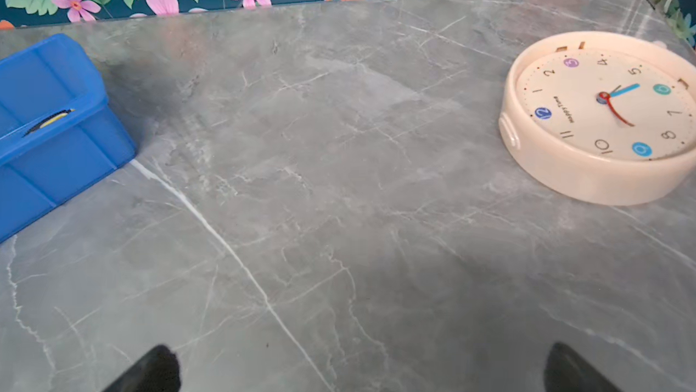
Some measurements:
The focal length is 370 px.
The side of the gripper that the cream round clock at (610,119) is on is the right.
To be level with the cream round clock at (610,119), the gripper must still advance 15.6 centimetres.
